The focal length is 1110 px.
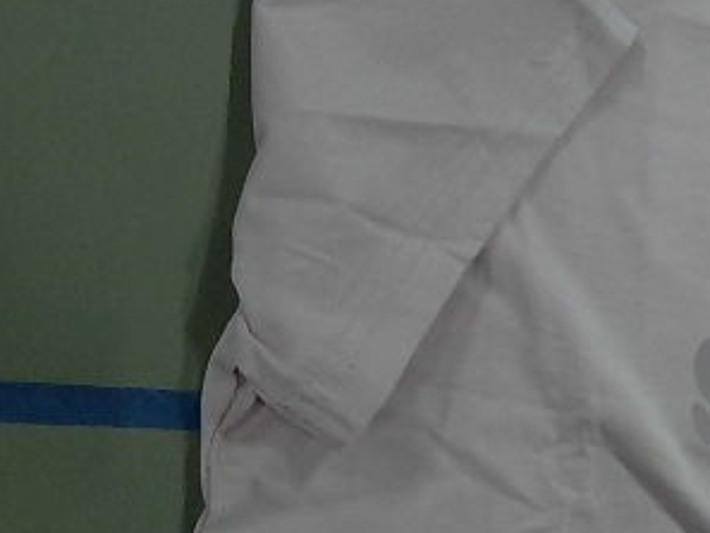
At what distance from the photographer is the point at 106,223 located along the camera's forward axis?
303 millimetres

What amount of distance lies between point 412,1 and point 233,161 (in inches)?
3.04

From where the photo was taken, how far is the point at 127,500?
288 mm

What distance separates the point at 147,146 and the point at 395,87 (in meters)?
0.075

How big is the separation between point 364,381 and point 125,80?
105 mm

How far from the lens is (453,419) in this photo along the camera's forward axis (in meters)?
0.314

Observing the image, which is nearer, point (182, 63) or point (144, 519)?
point (144, 519)

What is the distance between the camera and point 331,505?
300 mm

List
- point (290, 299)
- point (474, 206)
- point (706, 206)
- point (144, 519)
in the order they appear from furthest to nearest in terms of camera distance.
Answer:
1. point (706, 206)
2. point (474, 206)
3. point (290, 299)
4. point (144, 519)

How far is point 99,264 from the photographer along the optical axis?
0.300 metres

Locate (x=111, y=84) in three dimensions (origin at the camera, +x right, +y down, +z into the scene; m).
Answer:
(-0.065, -0.049, 0.312)

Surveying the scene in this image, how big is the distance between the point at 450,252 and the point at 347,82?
58 millimetres

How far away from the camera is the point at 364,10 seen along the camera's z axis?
33.7 centimetres

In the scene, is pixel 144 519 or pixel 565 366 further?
pixel 565 366

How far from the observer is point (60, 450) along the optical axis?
28.7 cm

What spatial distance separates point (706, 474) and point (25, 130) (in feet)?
0.717

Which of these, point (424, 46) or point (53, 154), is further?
point (424, 46)

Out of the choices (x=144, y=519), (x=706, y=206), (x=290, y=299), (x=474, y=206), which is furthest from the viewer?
(x=706, y=206)

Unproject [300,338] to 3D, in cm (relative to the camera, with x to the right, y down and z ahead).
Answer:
(-1.5, 2.0, 30.6)

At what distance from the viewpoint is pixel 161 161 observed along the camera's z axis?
31.1 centimetres

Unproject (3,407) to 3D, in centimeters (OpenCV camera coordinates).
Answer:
(-8.6, 3.5, 28.6)

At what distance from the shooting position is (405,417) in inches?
12.22

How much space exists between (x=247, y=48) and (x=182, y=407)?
10.4 cm
